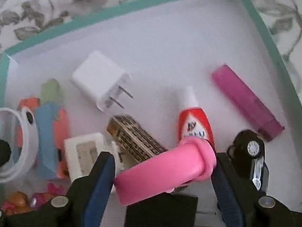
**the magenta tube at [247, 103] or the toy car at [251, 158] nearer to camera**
That's the toy car.

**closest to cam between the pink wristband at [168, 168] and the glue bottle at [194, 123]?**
That's the pink wristband.

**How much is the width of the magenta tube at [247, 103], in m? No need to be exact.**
About 0.02 m, judging by the image.

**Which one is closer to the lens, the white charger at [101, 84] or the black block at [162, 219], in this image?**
The black block is closest.

